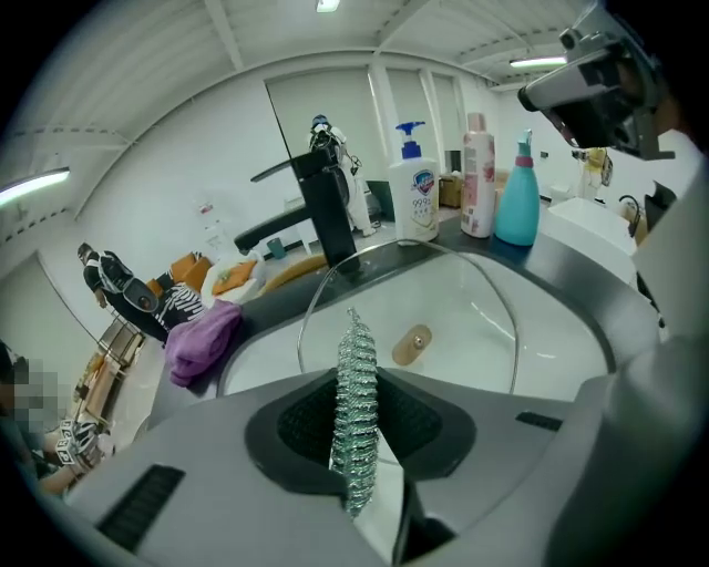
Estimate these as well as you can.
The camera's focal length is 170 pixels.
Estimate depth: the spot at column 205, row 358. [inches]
6.7 inches.

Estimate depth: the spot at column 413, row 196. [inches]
9.5 inches.

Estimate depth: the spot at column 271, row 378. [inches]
7.2 inches.

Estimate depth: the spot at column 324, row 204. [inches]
7.9 inches.

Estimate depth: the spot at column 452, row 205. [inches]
99.6 inches.

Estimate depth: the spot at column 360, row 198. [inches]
79.6 inches.

